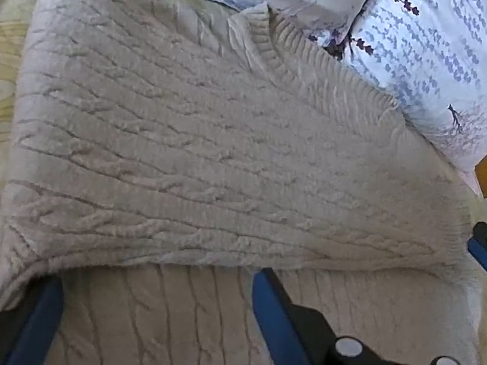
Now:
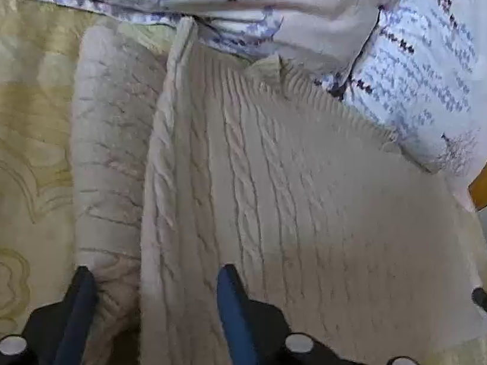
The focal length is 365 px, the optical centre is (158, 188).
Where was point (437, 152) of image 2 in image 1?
[443, 125]
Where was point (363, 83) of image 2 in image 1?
[363, 43]
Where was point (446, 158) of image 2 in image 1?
[452, 132]
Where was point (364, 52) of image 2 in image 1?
[365, 11]
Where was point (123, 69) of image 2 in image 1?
[81, 1]
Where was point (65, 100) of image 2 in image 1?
[22, 37]
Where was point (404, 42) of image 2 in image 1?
[408, 2]
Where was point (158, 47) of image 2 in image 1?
out of view
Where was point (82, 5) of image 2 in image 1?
out of view
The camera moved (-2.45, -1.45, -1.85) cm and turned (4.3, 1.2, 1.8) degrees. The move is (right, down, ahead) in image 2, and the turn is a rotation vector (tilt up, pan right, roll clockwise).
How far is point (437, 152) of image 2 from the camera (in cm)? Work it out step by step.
In image 1: (443, 125)
Lens distortion: too large to triangulate
Estimated depth ≈ 37.2 cm
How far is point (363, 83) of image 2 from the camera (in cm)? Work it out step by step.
In image 1: (363, 43)
Lens distortion: too large to triangulate
Estimated depth ≈ 32.3 cm
